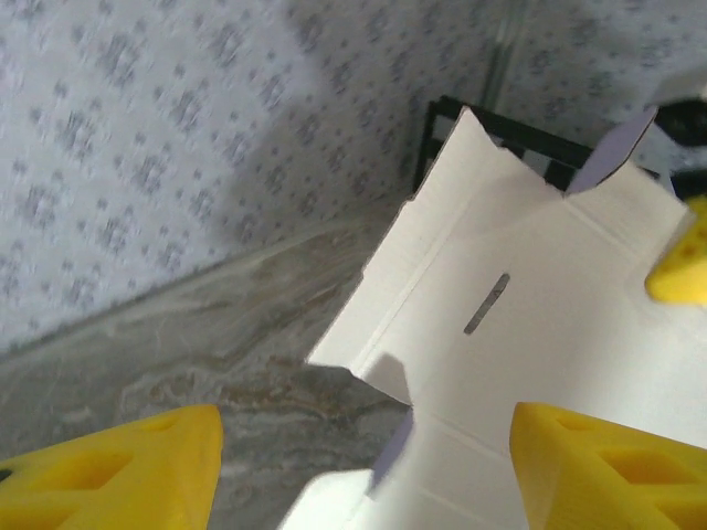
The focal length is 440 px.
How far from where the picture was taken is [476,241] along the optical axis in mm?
222

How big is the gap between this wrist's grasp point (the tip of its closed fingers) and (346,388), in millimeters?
434

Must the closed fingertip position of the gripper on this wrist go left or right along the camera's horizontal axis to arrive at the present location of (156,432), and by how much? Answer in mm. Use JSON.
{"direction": "left", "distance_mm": 37}

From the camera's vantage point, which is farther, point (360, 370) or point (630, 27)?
point (630, 27)

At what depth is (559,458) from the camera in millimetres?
71

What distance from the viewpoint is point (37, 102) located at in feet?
1.317

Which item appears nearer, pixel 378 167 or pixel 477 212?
pixel 477 212

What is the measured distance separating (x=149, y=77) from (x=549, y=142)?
54.1cm

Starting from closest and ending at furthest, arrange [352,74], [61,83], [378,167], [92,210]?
[61,83] → [92,210] → [352,74] → [378,167]

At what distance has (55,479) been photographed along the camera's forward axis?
0.065 meters

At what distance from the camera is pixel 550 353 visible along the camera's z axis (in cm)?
24.0

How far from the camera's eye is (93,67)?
0.416 metres

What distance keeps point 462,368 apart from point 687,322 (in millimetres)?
137

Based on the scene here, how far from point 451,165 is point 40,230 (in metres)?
0.471

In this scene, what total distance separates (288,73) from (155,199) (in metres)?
0.234

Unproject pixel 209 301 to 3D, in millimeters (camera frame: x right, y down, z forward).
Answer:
(-204, 49, 589)

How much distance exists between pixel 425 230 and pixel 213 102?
1.356 feet

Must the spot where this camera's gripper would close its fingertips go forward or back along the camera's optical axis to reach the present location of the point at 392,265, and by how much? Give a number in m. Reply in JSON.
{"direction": "forward", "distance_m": 0.110}

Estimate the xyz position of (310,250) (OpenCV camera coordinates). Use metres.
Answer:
(-0.076, -0.025, 0.687)

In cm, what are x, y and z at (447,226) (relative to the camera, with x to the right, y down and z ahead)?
(4.4, -1.9, 21.3)

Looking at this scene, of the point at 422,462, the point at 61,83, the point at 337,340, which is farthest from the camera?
the point at 61,83

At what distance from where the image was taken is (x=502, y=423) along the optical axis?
0.806ft

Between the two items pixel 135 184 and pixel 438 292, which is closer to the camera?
pixel 438 292

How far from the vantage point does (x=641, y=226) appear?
23.6 cm

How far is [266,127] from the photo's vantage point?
58.5 centimetres

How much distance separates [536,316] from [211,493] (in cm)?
19.5

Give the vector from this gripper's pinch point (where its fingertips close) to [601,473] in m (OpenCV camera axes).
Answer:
(0.034, -0.005, -0.031)
